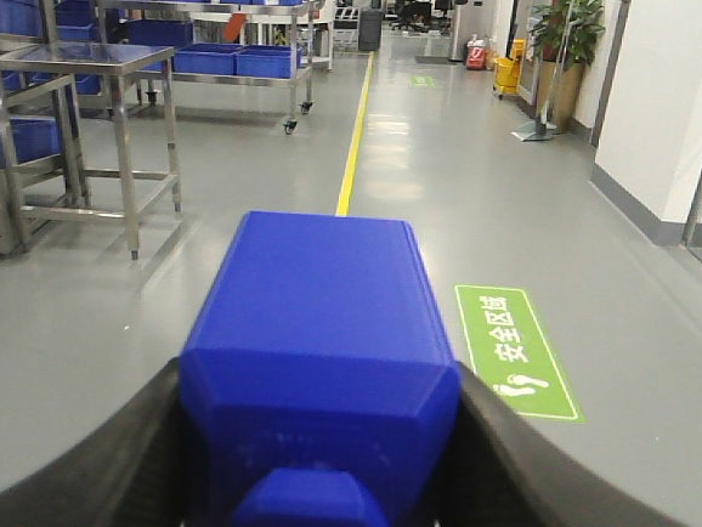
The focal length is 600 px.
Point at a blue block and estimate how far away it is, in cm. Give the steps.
Pixel: (317, 362)
Opposite edges: (180, 387), (456, 371)
Size in the image = sqrt((456 - 180)^2 + (387 - 371)^2) = 276 px
Real size: about 4.4 cm
Depth = focal length * real size / size in the image = 600 * 4.4 / 276 = 9.6 cm
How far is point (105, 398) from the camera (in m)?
1.667
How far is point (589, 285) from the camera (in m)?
2.372
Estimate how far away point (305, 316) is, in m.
0.106
